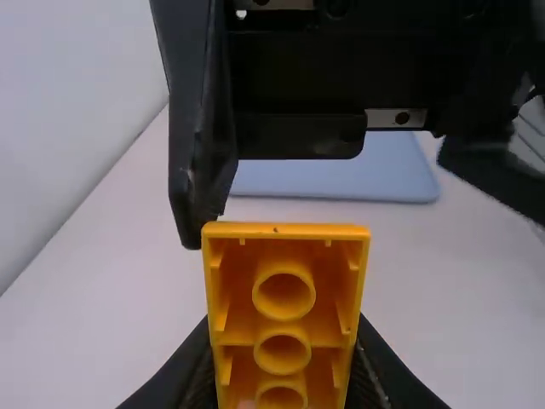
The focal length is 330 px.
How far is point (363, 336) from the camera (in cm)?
7.4
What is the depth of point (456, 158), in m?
0.12
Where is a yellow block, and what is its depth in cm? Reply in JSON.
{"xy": [284, 283], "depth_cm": 8.1}
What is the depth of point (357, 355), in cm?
6.9
